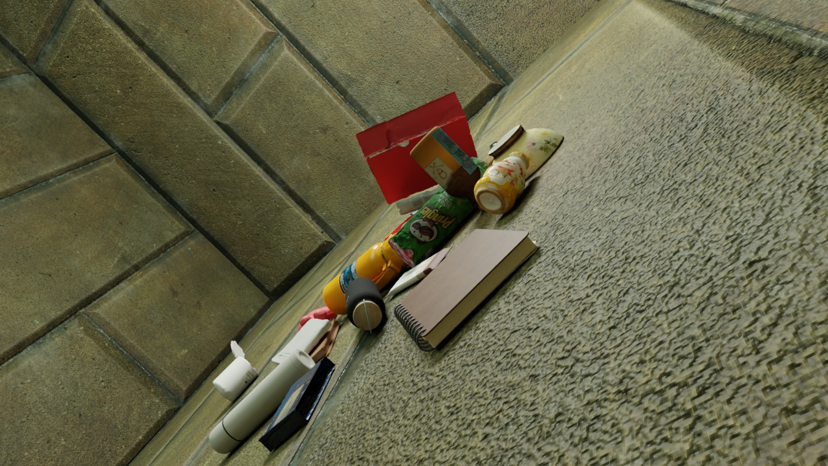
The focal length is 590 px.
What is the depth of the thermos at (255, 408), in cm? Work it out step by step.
Opposite edges: (213, 449), (309, 356)
Actual span across the line of sight: about 23.3 cm
Apparent span = sqrt((309 - 213)^2 + (449 - 356)^2) = 134 px
Distance = focal length * actual span / apparent span = 590 * 23.3 / 134 = 102.6 cm
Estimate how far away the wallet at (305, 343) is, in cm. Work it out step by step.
Opposite edges: (322, 319), (279, 363)
Actual span across the line of sight: about 11.6 cm
Apparent span = sqrt((322 - 279)^2 + (363 - 319)^2) = 62 px
Distance = focal length * actual span / apparent span = 590 * 11.6 / 62 = 110.4 cm
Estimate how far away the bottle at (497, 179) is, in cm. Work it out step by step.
Opposite edges: (522, 153), (484, 210)
Actual span across the line of sight: about 10.2 cm
Apparent span = sqrt((522 - 484)^2 + (210 - 153)^2) = 69 px
Distance = focal length * actual span / apparent span = 590 * 10.2 / 69 = 87.2 cm
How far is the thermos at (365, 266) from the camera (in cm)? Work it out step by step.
Opposite edges: (328, 307), (395, 252)
Actual span across the line of sight: about 17.0 cm
Apparent span = sqrt((395 - 328)^2 + (307 - 252)^2) = 87 px
Distance = focal length * actual span / apparent span = 590 * 17.0 / 87 = 115.3 cm
